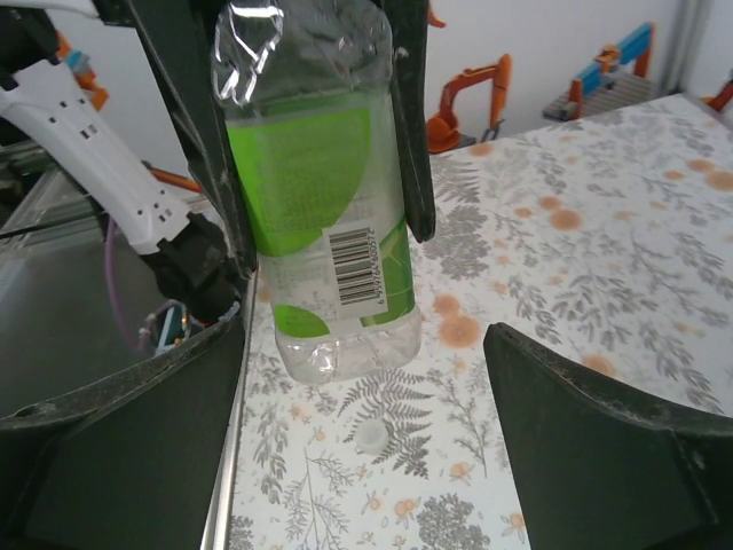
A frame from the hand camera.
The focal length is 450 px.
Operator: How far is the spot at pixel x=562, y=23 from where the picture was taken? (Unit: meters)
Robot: 0.699
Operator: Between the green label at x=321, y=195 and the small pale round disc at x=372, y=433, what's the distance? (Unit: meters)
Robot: 0.361
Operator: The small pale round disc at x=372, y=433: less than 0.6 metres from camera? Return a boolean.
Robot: true
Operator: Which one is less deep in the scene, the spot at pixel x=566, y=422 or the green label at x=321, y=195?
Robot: spot at pixel x=566, y=422
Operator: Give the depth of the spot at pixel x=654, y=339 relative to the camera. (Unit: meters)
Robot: 0.447
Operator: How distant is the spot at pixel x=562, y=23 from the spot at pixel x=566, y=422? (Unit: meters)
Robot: 0.787
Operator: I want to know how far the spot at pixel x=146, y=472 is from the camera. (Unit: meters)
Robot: 0.085
